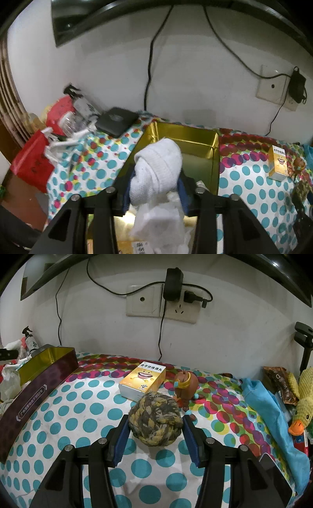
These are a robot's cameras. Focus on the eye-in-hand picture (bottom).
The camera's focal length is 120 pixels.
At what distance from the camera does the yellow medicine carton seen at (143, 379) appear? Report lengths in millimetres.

It's roughly 200 mm from the lens.

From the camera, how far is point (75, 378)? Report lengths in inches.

I'd estimate 9.2 in.

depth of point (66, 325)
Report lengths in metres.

0.294 m or so.

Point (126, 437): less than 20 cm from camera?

yes

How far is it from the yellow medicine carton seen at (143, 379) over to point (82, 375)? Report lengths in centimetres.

Looks like 16.1 cm.

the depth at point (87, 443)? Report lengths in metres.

Looks like 0.131 m.

